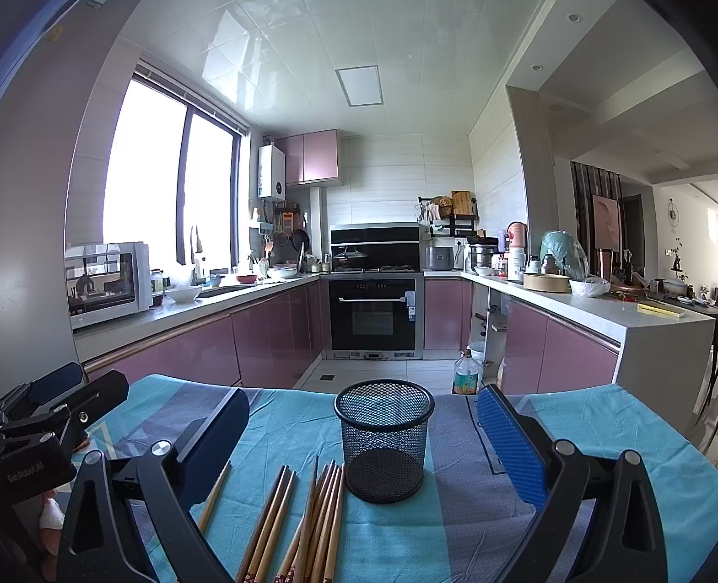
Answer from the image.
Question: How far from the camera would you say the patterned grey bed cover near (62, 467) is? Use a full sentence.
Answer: I'd need a view that shows the patterned grey bed cover, and this one doesn't.

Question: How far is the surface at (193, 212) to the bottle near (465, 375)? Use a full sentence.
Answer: A string stretched from the surface at (193, 212) to the bottle near (465, 375) would measure 7.2 feet.

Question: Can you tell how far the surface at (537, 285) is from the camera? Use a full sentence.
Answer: Looking through the camera, the surface at (537, 285) is about 3.1 feet away.

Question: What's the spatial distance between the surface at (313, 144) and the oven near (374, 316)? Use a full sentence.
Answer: Going straight from the surface at (313, 144) to the oven near (374, 316) covers 6.0 feet.

